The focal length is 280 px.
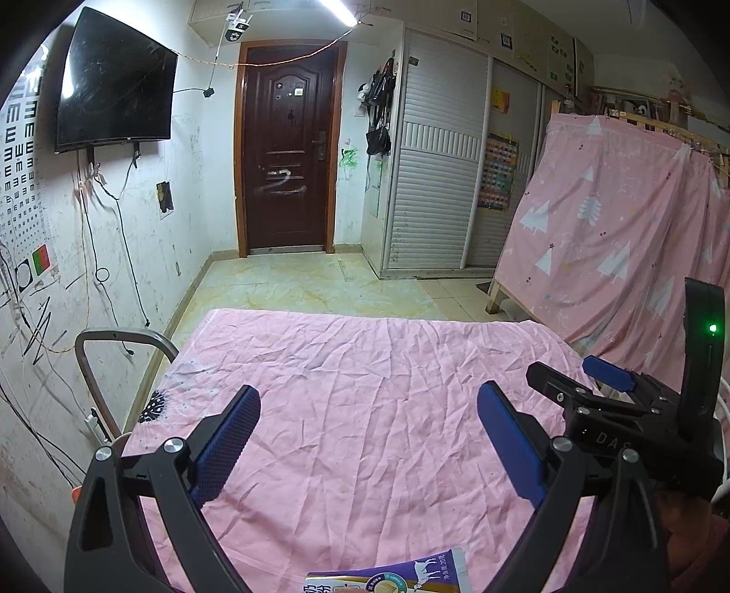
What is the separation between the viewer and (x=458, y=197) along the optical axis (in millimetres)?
1994

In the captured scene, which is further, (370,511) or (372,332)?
(372,332)

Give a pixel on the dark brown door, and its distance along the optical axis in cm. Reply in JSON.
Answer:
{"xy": [287, 146], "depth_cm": 206.7}

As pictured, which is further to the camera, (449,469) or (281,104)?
(281,104)

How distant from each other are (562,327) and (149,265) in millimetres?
2286

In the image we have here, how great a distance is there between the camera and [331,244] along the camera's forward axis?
2.606 metres

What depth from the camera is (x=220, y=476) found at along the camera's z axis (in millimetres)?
71

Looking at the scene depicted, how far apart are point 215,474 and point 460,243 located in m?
2.400

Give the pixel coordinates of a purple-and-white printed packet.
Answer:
(388,572)

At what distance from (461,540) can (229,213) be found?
2665mm

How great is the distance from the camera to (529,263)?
1.506 m

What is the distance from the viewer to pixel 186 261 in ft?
5.694

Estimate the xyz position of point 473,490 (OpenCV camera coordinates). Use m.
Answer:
(0.095, 0.159, 0.198)

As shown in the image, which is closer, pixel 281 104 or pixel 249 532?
pixel 249 532

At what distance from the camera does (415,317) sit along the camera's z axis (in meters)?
1.828

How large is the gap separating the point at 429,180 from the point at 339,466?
2049mm

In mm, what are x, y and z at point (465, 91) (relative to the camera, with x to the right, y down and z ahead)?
(732, -1633, 1512)

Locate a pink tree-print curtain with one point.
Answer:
(615, 227)

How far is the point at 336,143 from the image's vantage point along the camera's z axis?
83.01 inches

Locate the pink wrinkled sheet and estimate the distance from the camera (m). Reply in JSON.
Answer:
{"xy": [365, 410], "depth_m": 0.276}

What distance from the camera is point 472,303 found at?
6.708ft
